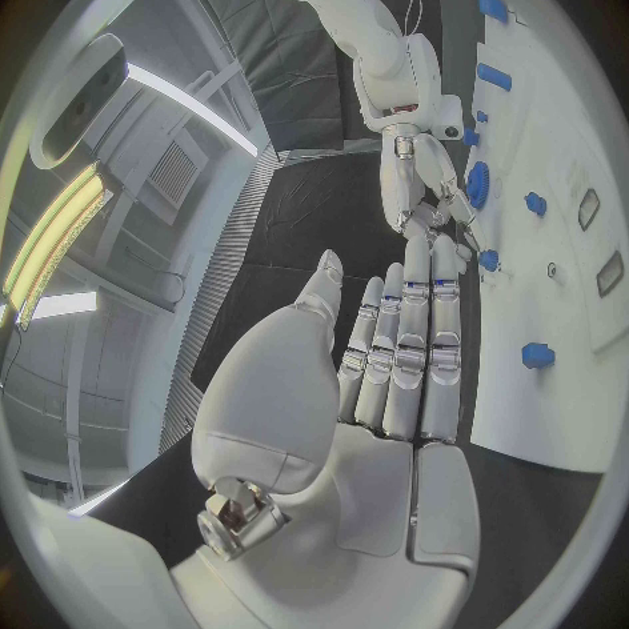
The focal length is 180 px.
<question>Has pixel <333, 149> got more than 1 foot of space between it and the camera? True or false?</question>
<answer>True</answer>
<question>Has pixel <181, 373> got more than 2 feet of space between it and the camera? True or false?</question>
<answer>True</answer>
<question>Has pixel <268, 295> got more than 2 feet of space between it and the camera? True or false?</question>
<answer>True</answer>
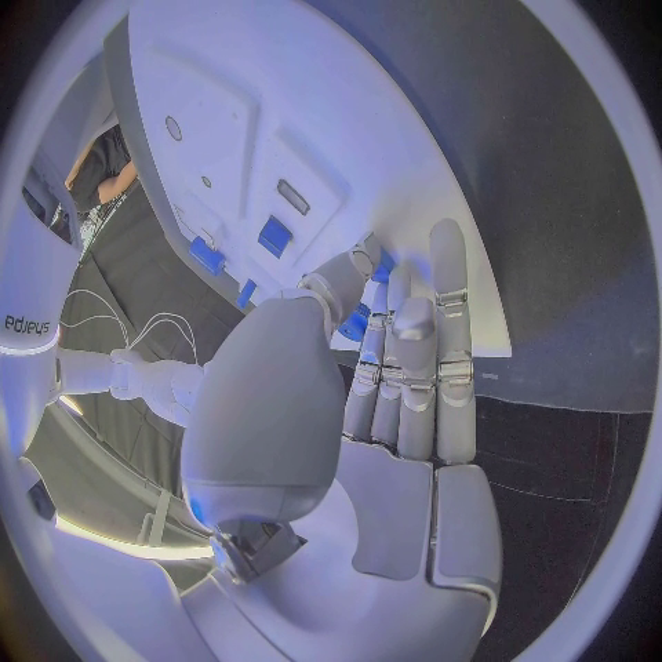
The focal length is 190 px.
<question>Has pixel <350, 324> got more than 0.3 feet of space between it and the camera? True or false?</question>
<answer>True</answer>
<question>Has pixel <408, 174> got more than 0.58 feet of space between it and the camera? True or false?</question>
<answer>False</answer>
<question>Has pixel <479, 331> got more than 0.74 feet of space between it and the camera? True or false?</question>
<answer>False</answer>
